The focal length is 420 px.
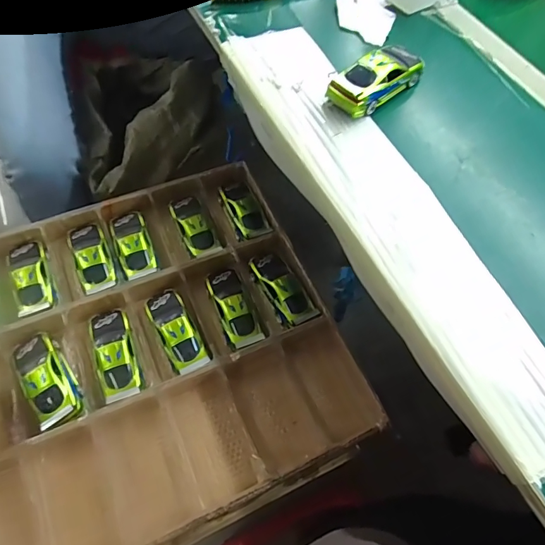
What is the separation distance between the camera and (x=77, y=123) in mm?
871

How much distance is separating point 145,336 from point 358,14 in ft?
1.73

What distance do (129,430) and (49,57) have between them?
75.2cm

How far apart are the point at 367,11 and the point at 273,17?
0.426 feet

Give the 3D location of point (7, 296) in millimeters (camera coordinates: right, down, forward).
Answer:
(-370, 33, 587)

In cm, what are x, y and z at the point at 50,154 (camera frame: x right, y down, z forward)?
(-41.0, -21.8, 77.9)

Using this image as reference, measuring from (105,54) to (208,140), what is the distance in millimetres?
372

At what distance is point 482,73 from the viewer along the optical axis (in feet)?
1.79

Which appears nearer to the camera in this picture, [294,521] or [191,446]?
[191,446]

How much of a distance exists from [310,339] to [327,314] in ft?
0.14

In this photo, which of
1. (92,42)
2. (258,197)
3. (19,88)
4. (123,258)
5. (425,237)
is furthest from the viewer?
(92,42)

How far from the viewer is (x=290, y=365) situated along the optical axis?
55.7 centimetres

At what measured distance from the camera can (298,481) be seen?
1.684 ft

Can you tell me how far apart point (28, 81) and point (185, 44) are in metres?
0.35

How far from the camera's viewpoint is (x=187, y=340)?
562mm

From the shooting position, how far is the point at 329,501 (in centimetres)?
84.3

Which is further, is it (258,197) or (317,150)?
(258,197)

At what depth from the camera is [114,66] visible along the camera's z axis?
1.01 m

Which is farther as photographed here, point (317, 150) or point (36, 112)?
point (36, 112)

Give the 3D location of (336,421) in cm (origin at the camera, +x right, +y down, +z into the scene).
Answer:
(8.3, 19.3, 54.6)

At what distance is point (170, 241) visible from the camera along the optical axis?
658mm

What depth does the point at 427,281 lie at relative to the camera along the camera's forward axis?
1.214ft

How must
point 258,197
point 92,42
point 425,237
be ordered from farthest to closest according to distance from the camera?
point 92,42, point 258,197, point 425,237
